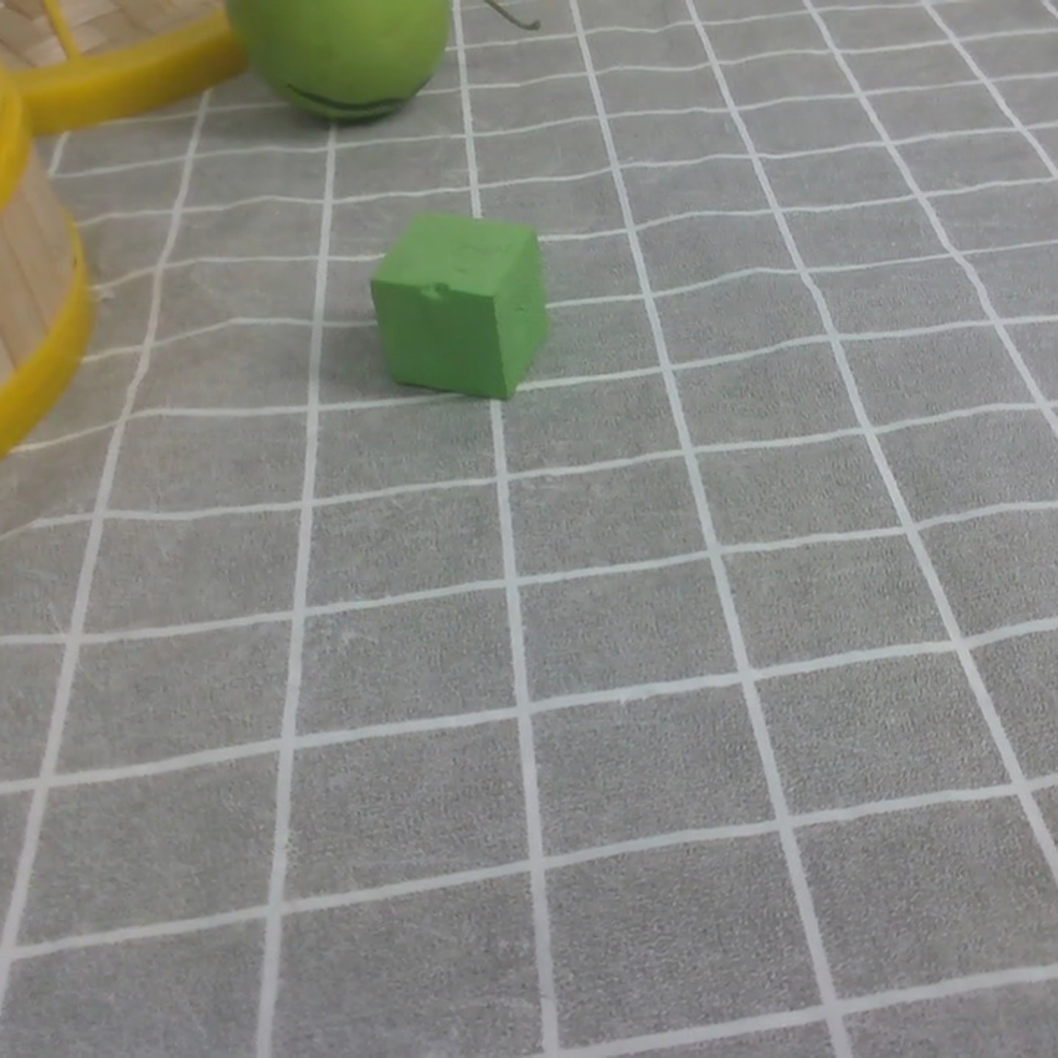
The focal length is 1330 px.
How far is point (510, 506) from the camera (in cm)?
33.2
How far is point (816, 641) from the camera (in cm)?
29.6
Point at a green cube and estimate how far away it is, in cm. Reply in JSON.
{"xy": [462, 306], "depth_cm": 34.2}
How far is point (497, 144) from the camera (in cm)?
47.2
